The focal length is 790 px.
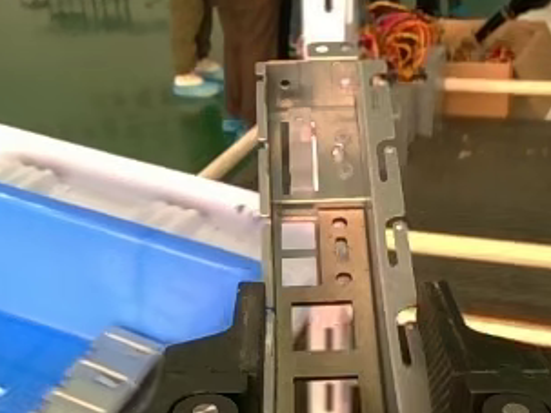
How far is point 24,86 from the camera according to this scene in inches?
158.56

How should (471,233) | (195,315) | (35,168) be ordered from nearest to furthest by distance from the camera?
(195,315), (35,168), (471,233)

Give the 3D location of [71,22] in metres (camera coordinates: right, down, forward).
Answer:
(-1.229, -1.095, 4.992)

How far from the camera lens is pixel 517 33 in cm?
176.6

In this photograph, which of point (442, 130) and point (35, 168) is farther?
point (442, 130)

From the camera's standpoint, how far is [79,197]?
55.5 cm

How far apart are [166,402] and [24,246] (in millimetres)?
310

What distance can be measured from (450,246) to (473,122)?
625 mm

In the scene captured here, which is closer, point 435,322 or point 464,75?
point 435,322

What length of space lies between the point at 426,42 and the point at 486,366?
1.34m

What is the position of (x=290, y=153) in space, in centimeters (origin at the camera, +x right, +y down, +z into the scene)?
(0.4, -1.3, 20.1)

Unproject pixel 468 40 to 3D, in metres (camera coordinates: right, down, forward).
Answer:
(0.416, -0.352, 1.749)

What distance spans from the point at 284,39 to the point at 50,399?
131.28 inches

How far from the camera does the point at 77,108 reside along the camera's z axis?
382.5 cm

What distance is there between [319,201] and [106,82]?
4086mm

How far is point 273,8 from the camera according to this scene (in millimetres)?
3459

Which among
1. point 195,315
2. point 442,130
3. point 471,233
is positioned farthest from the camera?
point 442,130

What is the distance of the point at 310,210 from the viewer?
0.19 metres

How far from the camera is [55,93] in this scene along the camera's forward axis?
3958 millimetres

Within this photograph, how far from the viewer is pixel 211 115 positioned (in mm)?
3851

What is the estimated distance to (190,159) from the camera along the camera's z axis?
340.9 centimetres

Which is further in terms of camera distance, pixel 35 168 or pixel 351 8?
pixel 35 168

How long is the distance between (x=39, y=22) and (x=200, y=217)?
15.539ft
